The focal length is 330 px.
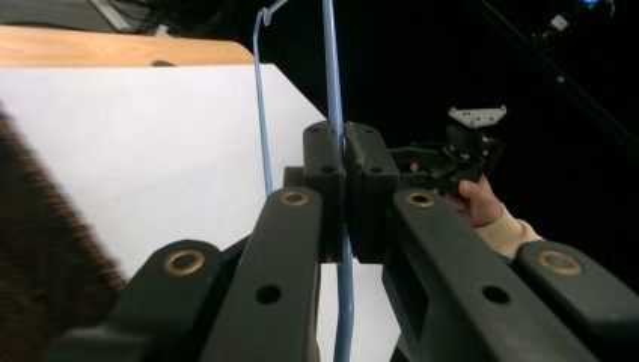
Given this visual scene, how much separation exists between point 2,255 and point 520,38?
129.0 cm

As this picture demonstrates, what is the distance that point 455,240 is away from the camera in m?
0.065

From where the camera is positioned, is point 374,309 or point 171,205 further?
point 374,309

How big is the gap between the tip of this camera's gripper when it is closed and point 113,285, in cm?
12.9

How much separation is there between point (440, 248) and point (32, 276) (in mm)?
278

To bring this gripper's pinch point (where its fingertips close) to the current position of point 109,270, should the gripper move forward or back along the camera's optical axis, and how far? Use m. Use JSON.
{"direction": "forward", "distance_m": 0.051}

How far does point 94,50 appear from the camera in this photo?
0.449 metres

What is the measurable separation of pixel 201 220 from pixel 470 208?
35.0cm

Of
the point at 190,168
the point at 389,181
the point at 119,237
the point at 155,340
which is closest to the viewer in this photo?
the point at 155,340

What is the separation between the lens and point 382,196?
87 mm

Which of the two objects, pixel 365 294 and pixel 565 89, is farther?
pixel 565 89

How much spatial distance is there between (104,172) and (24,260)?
0.117 m

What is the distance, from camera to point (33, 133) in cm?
30.2

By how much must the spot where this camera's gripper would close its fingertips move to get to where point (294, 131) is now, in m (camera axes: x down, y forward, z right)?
(-0.083, 0.474, -0.049)

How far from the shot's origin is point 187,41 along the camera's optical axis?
0.613 metres

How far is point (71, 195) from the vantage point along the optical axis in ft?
0.940

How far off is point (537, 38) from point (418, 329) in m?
1.283

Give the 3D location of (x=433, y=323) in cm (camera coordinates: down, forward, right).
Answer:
(2.7, 6.1, 2.1)

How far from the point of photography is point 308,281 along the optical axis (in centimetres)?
5.6

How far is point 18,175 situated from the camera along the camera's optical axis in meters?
0.180

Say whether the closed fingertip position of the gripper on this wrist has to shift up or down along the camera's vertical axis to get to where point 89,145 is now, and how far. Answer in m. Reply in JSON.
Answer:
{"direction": "up", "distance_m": 0.031}

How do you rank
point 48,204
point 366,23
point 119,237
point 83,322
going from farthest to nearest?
point 366,23 → point 119,237 → point 83,322 → point 48,204

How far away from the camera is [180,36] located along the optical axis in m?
1.783

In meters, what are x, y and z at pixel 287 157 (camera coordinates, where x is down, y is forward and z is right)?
(-0.037, 0.517, -0.051)

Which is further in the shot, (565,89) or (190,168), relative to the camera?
(565,89)

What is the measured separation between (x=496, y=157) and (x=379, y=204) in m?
0.391

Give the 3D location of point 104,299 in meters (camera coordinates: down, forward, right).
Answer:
(0.061, 0.169, -0.112)
